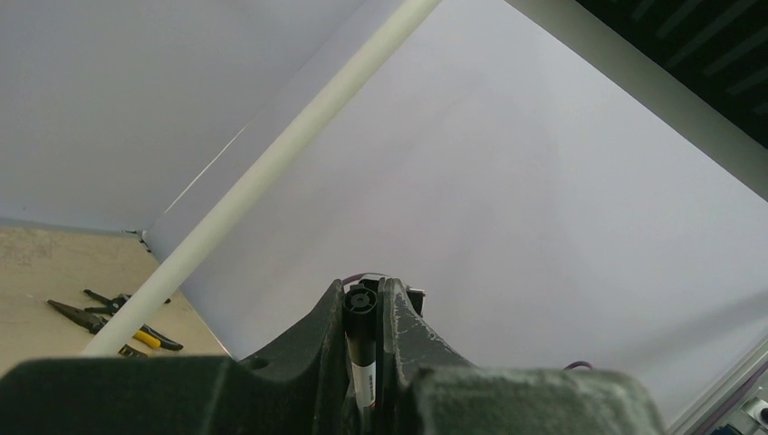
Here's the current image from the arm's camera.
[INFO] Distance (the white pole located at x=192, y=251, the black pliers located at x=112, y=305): 0.397 m
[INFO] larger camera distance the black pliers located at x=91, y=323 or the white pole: the black pliers
